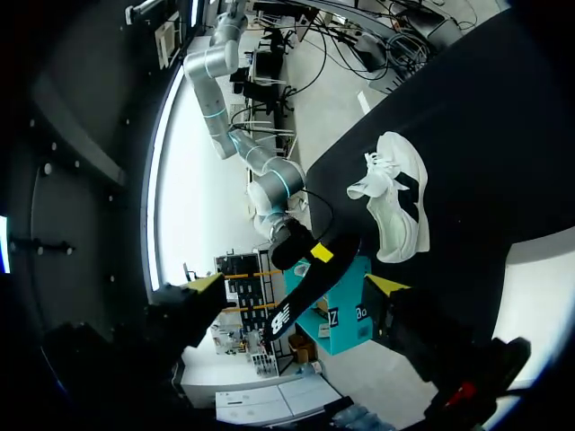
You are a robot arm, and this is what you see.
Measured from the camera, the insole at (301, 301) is 29 cm away.
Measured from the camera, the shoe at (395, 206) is 31 cm away.
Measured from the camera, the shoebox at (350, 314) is 46 cm away.
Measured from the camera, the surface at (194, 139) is 315 cm away.
